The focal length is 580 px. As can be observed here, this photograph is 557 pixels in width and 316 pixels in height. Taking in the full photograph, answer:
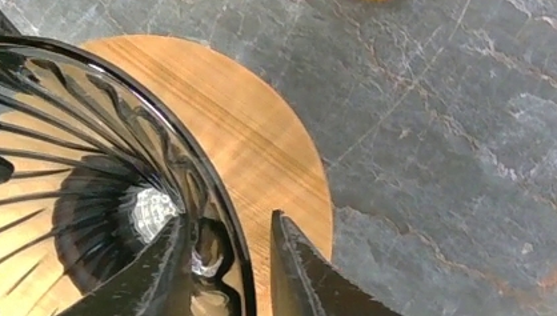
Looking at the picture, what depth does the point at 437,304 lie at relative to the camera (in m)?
0.264

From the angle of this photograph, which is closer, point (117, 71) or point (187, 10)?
point (117, 71)

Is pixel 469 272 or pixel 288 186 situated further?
pixel 469 272

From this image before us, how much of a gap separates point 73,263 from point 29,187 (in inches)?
1.13

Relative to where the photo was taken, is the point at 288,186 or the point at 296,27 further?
the point at 296,27

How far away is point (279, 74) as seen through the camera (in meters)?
0.264

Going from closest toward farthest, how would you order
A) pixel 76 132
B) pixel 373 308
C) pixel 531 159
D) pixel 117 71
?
1. pixel 373 308
2. pixel 117 71
3. pixel 76 132
4. pixel 531 159

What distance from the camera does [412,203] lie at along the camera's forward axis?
261 mm

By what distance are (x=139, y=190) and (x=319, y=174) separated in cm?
5.7

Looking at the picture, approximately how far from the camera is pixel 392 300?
0.266 metres

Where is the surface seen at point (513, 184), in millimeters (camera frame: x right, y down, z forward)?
(101, 12, 256)

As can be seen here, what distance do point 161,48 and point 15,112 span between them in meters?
0.048

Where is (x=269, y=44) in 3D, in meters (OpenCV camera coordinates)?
(-0.004, -0.052, 0.263)

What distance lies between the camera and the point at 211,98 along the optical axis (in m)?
0.172

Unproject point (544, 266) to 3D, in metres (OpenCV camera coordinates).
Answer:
(0.115, 0.047, 0.257)

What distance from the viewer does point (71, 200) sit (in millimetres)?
174

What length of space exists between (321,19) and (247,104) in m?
0.104

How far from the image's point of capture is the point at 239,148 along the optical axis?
0.564ft

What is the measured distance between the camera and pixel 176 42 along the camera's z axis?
0.172 m

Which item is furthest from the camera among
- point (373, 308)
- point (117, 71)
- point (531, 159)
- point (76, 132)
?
point (531, 159)

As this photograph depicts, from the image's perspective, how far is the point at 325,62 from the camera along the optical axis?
26.1cm

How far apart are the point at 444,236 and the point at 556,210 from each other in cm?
4.8

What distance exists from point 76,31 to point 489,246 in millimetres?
216
